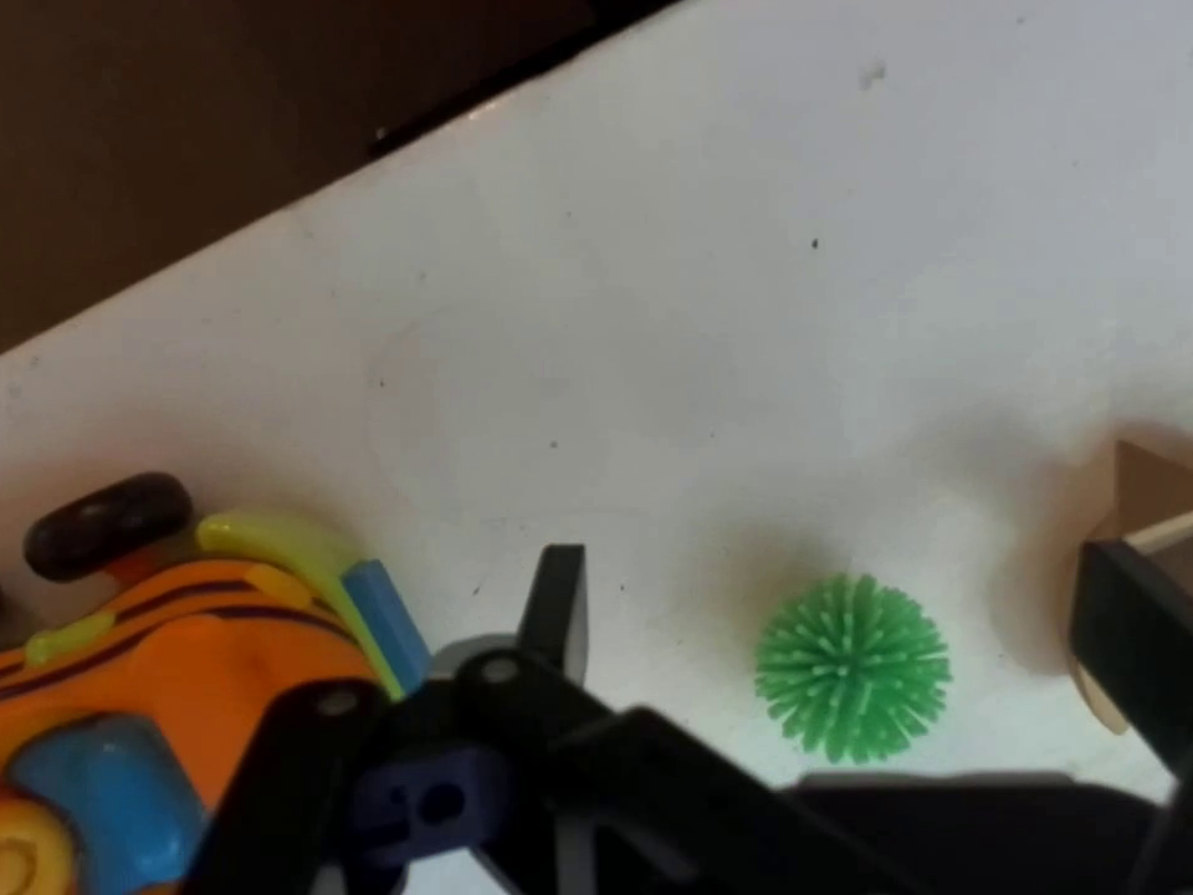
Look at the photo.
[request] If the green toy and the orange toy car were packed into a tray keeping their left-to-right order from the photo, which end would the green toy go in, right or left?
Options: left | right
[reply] right
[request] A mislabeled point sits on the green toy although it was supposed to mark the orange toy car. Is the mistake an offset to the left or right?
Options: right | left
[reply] right
